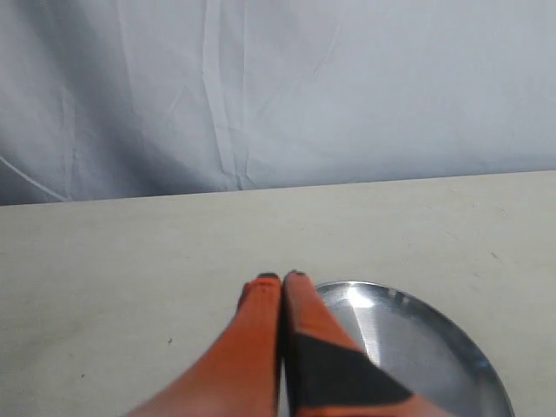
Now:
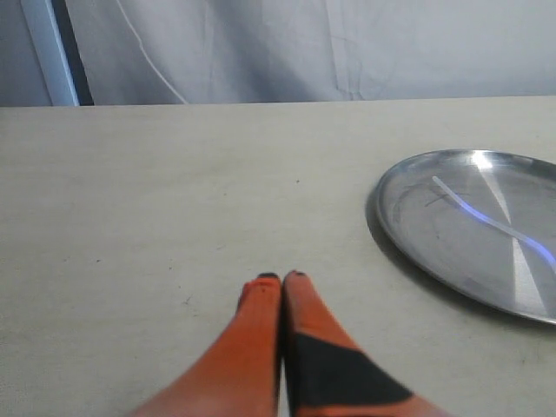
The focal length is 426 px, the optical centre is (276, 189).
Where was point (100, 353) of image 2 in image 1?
out of view
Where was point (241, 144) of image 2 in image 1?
[107, 278]
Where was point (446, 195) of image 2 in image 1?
hidden
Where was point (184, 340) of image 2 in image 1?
out of view
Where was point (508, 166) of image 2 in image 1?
[382, 306]
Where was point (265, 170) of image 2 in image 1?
[132, 326]
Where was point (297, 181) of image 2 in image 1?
[168, 341]
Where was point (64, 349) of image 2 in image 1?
out of view
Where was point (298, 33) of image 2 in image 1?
[177, 122]
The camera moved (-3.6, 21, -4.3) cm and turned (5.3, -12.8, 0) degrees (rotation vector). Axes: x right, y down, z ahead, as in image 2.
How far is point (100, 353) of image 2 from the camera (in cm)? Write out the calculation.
Same point in image 1: out of view, so can't triangulate
Depth by eye ≈ 29.6 cm
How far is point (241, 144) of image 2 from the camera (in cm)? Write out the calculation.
Same point in image 1: (107, 278)
Lens distortion: small
With the camera's turn undone = (107, 278) rotated by (-5.3, 12.8, 0) degrees = (207, 313)
Shift in y = 313 - 144 = 169 px
Pixels from centre = 313 - 189 = 124 px
Depth = (focal length · move down - pixels from centre · move ahead) / shift = (426 · 21 - 124 · (-4.3)) / 169 = (8946 - (-533.2)) / 169 = 9479.2 / 169 = 56.1 cm
